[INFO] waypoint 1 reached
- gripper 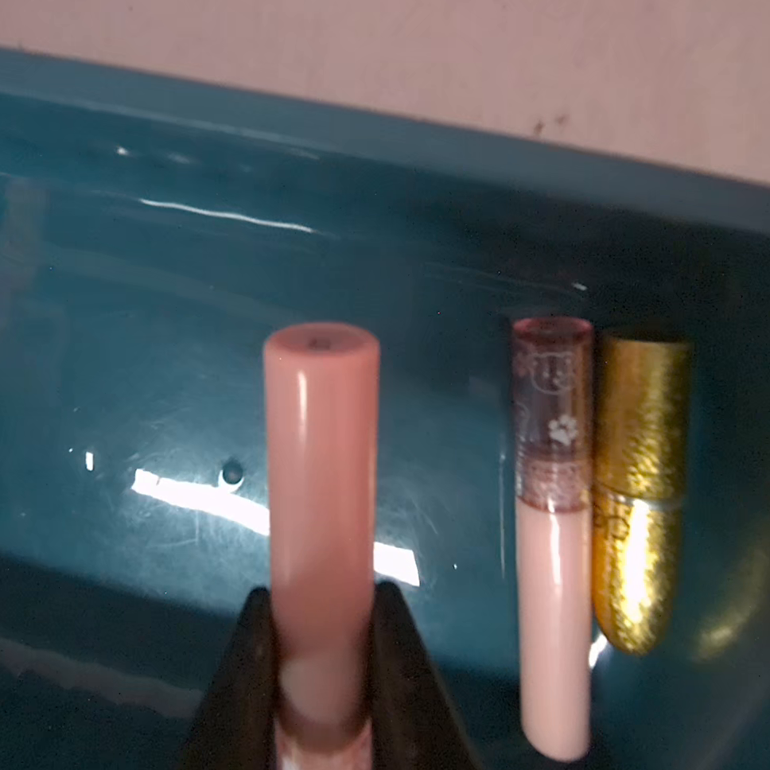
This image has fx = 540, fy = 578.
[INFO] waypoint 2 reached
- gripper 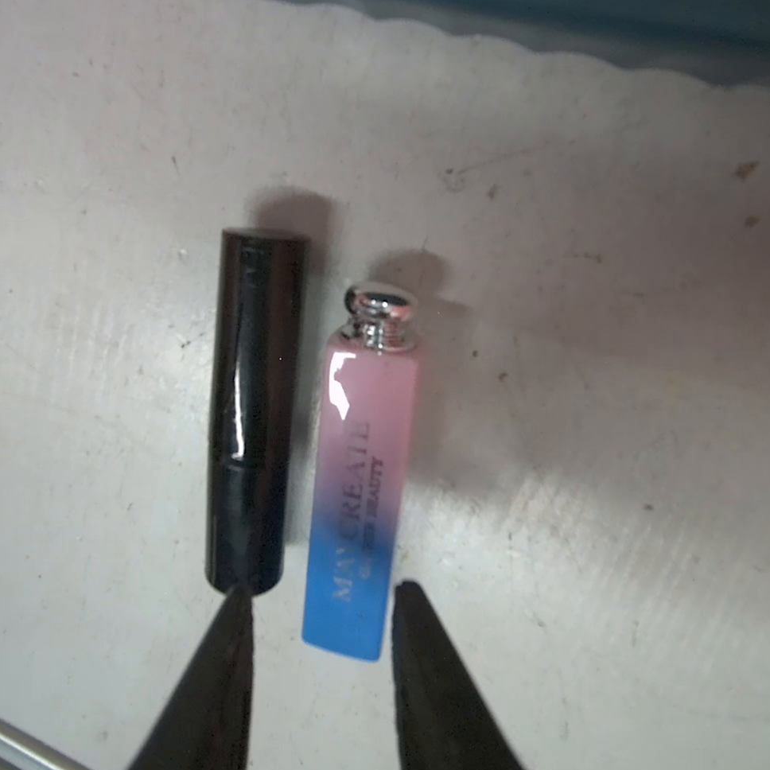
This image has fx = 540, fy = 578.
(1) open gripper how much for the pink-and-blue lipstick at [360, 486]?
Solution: 20 mm.
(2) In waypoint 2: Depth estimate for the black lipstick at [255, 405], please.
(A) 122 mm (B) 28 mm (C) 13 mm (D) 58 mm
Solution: A
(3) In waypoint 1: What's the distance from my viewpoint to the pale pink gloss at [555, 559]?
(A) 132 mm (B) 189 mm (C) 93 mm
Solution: A
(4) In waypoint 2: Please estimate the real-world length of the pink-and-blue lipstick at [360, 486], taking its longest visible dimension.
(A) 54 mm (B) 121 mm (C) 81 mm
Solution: C
